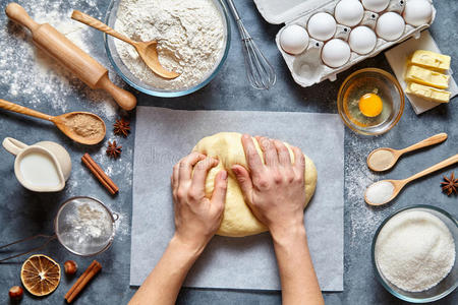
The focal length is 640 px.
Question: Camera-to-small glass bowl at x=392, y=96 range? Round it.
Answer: 107 cm.

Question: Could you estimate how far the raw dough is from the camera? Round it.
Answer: 104 cm.

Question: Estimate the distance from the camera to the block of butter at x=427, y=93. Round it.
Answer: 103 cm.

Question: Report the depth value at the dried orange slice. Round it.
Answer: 106 cm.

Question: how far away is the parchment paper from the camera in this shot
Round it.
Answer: 106 cm.

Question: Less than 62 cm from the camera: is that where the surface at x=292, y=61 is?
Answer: No.

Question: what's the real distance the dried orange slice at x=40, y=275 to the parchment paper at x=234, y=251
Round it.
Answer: 32 cm.

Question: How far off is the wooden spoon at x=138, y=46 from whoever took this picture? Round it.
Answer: 99 cm.

